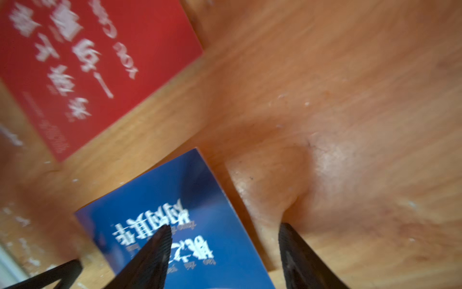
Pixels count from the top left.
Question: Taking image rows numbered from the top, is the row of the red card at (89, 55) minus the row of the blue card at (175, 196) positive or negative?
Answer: negative

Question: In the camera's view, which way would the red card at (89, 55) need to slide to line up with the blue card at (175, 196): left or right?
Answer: right

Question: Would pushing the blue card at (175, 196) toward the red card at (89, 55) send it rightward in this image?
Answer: no

